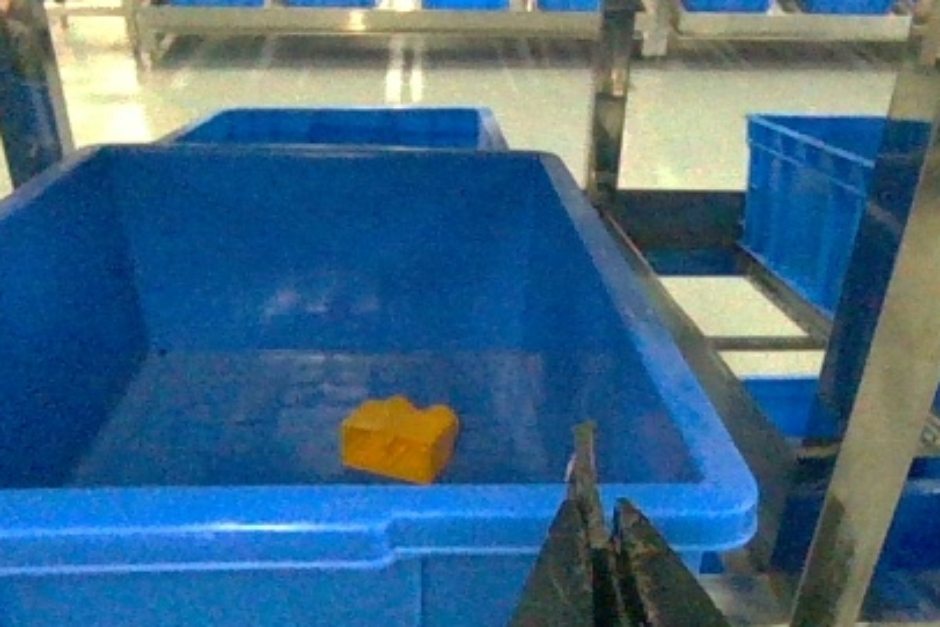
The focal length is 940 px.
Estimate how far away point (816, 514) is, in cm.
45.9
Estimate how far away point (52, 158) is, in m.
1.064
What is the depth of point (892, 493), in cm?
45.1
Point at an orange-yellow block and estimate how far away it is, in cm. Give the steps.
Pixel: (397, 436)
Edge pixels: (340, 426), (454, 449)
Apparent size = sqrt((454 - 340)^2 + (449 - 426)^2) = 116 px
Real size ≈ 7.4 cm
Distance from the camera = focal length * real size / apparent size = 940 * 7.4 / 116 = 60.0 cm
